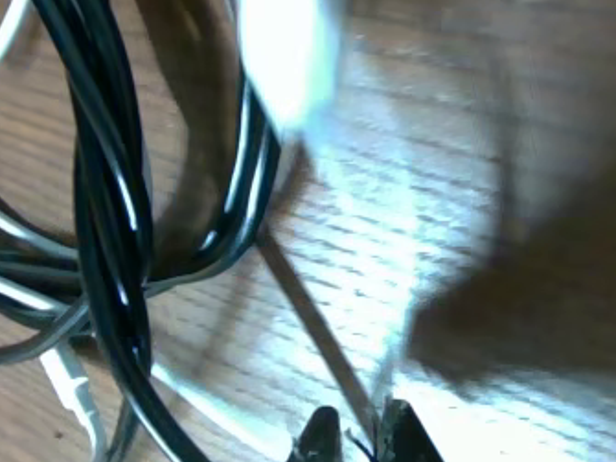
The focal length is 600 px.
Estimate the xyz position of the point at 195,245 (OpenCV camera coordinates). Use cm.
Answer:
(-2.2, 0.3, 12.1)

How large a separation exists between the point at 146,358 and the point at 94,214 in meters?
0.030

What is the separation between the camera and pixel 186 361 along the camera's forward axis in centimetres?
13.2

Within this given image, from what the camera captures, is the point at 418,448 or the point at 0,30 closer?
the point at 418,448

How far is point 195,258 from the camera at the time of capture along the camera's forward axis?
0.118m

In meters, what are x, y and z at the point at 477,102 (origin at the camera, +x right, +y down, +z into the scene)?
(0.025, -0.019, 0.088)

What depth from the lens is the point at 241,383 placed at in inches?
4.96

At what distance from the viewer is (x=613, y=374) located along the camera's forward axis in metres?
0.089

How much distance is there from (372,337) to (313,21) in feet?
0.180

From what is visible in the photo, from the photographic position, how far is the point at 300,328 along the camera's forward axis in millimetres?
115

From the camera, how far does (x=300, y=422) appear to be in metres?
0.121

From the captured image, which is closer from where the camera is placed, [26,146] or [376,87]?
[376,87]

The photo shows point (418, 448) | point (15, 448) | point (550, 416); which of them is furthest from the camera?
point (15, 448)

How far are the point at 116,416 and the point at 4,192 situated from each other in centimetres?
6.0

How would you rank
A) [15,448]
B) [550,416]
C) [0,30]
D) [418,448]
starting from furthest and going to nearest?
1. [15,448]
2. [0,30]
3. [550,416]
4. [418,448]

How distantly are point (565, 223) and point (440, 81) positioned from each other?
1.11 inches

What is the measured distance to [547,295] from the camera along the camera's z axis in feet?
0.297

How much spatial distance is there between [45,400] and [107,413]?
0.073 feet

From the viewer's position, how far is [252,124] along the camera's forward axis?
0.104 metres

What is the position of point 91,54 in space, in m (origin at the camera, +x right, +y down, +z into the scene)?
(-0.035, -0.029, 0.101)

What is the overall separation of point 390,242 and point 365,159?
0.048 feet

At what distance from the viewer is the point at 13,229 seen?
144 millimetres

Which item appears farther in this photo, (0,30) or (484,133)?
(0,30)
